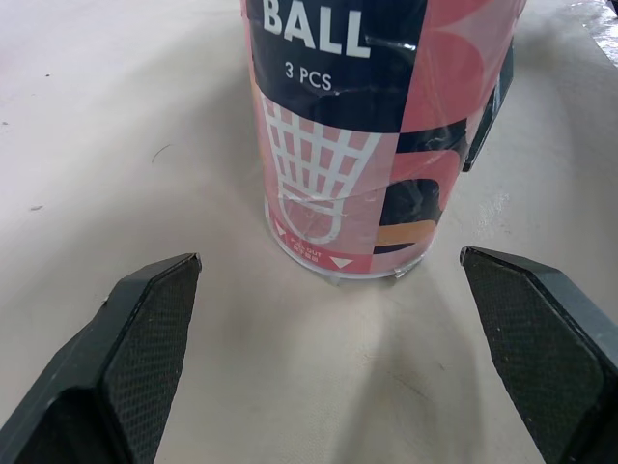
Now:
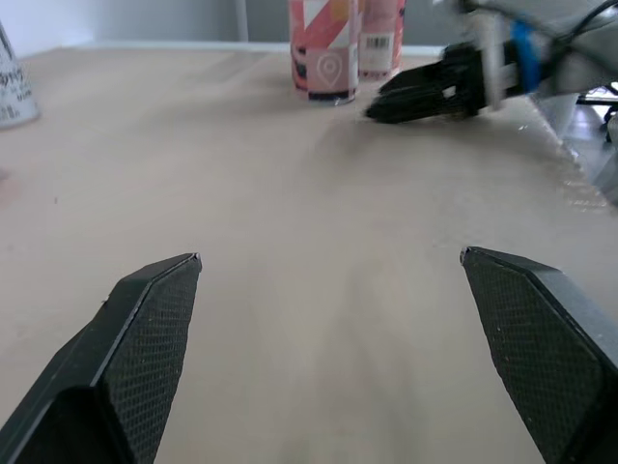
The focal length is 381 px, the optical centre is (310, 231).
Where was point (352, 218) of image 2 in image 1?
hidden
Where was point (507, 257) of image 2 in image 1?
on the gripper
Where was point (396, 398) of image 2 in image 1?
[465, 292]
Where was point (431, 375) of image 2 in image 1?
hidden
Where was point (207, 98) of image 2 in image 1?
out of view
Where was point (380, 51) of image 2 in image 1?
out of view
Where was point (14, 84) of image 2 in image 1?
out of view
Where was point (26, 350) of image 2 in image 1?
[36, 240]
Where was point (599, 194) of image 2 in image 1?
out of view
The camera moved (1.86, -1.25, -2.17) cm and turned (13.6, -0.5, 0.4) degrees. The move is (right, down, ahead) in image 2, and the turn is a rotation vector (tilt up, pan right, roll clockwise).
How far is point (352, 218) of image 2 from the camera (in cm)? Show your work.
Match in image 1: hidden, so can't triangulate
Estimated depth ≈ 21.7 cm
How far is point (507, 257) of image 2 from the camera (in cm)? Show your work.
Match in image 1: it moves with the camera, so can't triangulate
Estimated depth ≈ 8.7 cm
